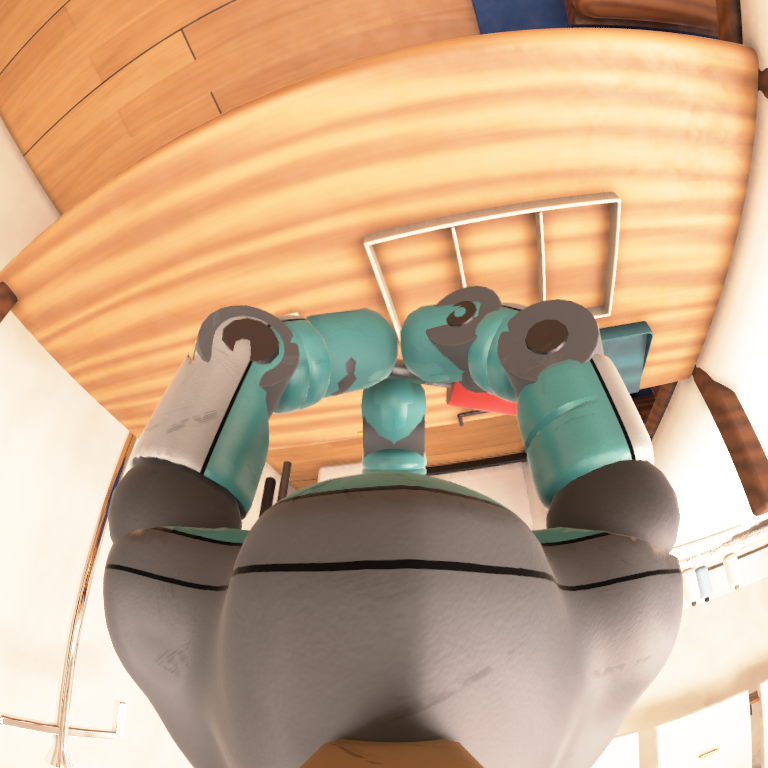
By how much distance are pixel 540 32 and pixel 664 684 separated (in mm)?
3434

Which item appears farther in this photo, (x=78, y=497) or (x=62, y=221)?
(x=78, y=497)

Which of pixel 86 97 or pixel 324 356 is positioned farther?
pixel 86 97

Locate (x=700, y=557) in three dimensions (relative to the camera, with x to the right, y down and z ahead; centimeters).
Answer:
(178.2, 97.7, 159.0)

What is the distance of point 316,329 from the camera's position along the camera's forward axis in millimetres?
96

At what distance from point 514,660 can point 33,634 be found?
155.9cm

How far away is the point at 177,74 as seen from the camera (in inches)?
32.53

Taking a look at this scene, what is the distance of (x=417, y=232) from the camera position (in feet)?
1.342

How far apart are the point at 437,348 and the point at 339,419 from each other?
0.621 m

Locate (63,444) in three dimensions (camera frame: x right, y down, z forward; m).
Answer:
(-1.155, 0.218, 1.098)

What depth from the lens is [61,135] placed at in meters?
0.888

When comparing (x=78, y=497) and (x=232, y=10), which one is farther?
(x=78, y=497)

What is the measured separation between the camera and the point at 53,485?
1017mm

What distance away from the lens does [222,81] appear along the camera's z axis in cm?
86.8

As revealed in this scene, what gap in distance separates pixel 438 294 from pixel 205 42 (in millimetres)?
1080

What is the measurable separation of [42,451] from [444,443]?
201.3 centimetres

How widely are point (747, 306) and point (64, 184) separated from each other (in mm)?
1976

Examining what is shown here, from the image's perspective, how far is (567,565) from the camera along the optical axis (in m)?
0.045

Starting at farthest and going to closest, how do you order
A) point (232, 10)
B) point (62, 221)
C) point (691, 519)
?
point (691, 519)
point (232, 10)
point (62, 221)

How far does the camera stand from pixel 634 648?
1.48 inches

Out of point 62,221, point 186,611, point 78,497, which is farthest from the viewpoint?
point 78,497

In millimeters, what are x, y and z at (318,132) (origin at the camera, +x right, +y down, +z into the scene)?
(-66, -252, 340)

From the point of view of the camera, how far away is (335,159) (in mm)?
363
